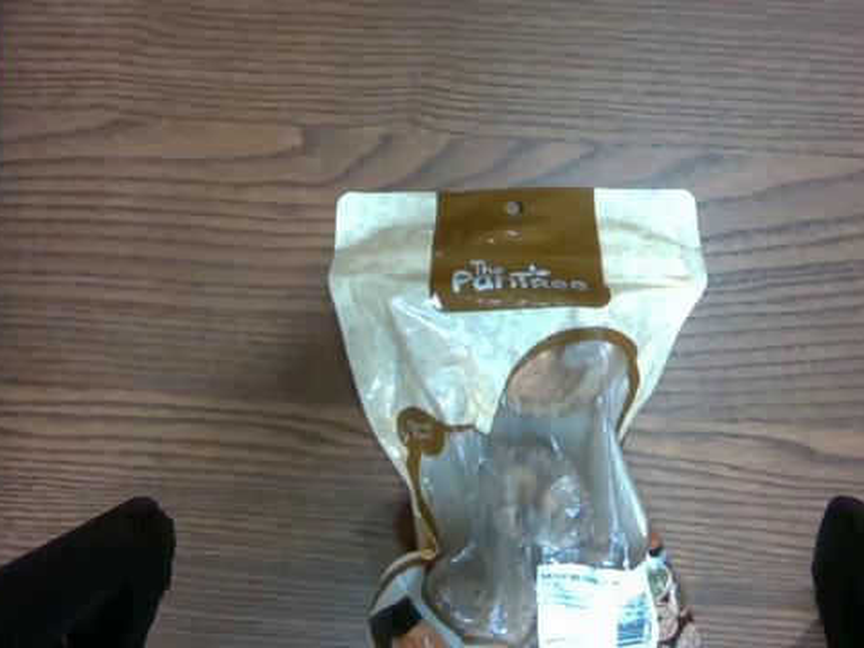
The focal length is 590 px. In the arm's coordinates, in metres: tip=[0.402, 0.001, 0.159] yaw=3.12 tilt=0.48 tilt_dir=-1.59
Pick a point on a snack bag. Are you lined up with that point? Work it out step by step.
Snack bag: pixel (517, 294)
Spot straight below the gripper: (477, 418)
Offset right in the image ≈ 0.015 m
Offset up in the image ≈ 0.048 m
Image right, in the arm's axes = (cos(yaw), sin(yaw)) = (cos(3.12), sin(3.12)) = (-1.000, 0.022)
Image up, in the arm's axes = (-sin(yaw), cos(yaw)) = (-0.022, -1.000)
Move = offset right × image right + offset up × image up = 0.015 × (-1.000, 0.022) + 0.048 × (-0.022, -1.000) = (-0.016, -0.048) m
New position = tip + move = (0.402, 0.001) + (-0.016, -0.048) = (0.386, -0.047) m
Length of the move = √((-0.016)² + (-0.048)²) = 0.051 m
Lined up (within 0.02 m)? 0.051 ≥ 0.02, so no
